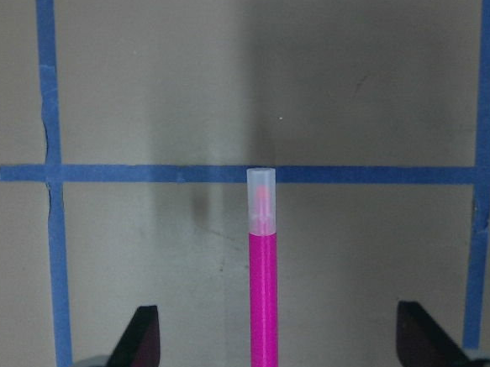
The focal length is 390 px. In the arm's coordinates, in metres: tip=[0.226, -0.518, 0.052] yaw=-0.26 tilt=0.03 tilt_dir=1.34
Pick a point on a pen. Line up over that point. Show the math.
Pen: pixel (260, 179)
Spot straight below the gripper: (268, 270)
Offset right in the image ≈ -0.004 m
Offset up in the image ≈ 0.050 m
Image right, in the arm's axes = (cos(yaw), sin(yaw)) = (cos(-0.26), sin(-0.26)) = (0.966, -0.257)
Image up, in the arm's axes = (-sin(yaw), cos(yaw)) = (0.257, 0.966)
Move = offset right × image right + offset up × image up = -0.004 × (0.966, -0.257) + 0.050 × (0.257, 0.966) = (0.009, 0.049) m
New position = tip + move = (0.226, -0.518) + (0.009, 0.049) = (0.235, -0.469) m
Distance to move = √(0.009² + 0.049²) = 0.050 m
Lined up already (within 0.02 m)? 0.050 ≥ 0.02, so no
